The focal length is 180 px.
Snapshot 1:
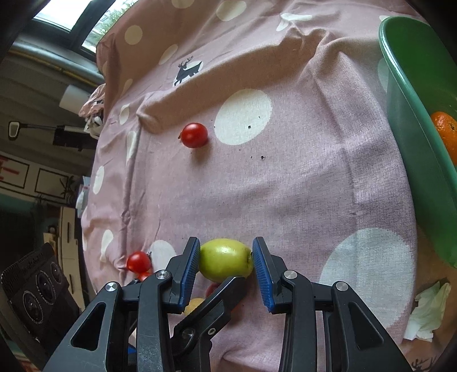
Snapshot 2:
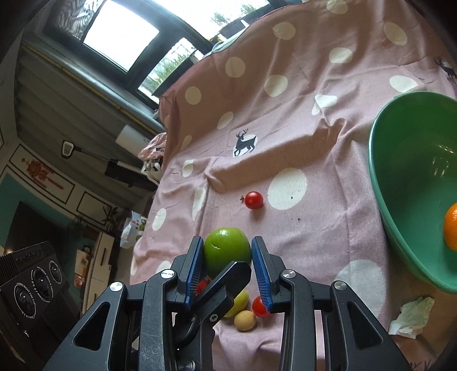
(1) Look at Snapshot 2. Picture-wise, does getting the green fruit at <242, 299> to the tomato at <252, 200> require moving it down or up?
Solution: up
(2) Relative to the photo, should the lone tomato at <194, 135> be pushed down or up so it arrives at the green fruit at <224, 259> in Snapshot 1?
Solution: down
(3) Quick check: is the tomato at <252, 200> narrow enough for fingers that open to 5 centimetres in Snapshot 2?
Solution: Yep
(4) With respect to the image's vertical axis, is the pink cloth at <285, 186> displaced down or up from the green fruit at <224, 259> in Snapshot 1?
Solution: up
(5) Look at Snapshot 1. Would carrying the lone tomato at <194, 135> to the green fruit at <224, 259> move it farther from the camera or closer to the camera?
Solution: closer
